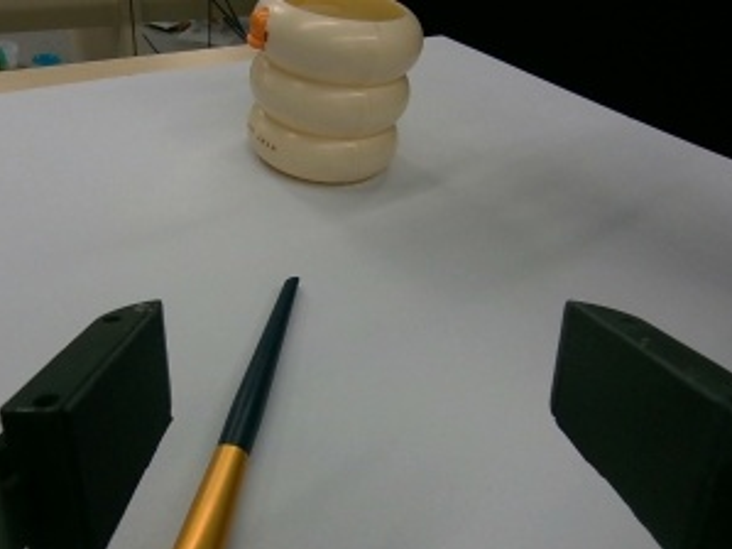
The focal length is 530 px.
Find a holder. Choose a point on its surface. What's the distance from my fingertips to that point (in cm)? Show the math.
Where the fingertips would meet: pixel (363, 329), depth ≈ 11.4 cm
Holder: pixel (326, 94), depth ≈ 30.7 cm
Ahead = object depth - fingertip depth = 30.7 - 11.4 = 19.3 cm
Right of the fingertips ≈ -0.5 cm
Down from the fingertips ≈ -12.3 cm
Distance = √(ahead² + right² + down²) = √(19.3² + (-0.5)² + (-12.3)²) = 22.9 cm
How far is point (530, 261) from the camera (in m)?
0.321
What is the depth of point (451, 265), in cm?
30.6
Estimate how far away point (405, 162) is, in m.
0.390
